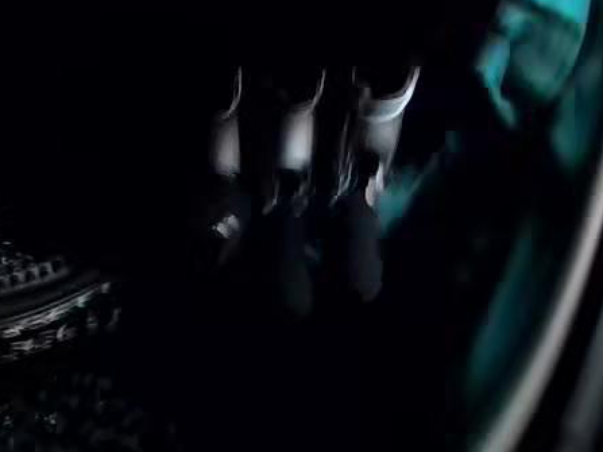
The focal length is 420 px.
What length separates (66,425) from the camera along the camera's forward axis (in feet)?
0.29

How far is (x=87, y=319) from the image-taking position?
9.2 centimetres

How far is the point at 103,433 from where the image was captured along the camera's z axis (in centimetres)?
8.8

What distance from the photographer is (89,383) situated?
0.419 feet

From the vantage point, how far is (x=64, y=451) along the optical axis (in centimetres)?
8.2

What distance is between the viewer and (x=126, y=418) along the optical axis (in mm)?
97

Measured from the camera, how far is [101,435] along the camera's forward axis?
0.289ft
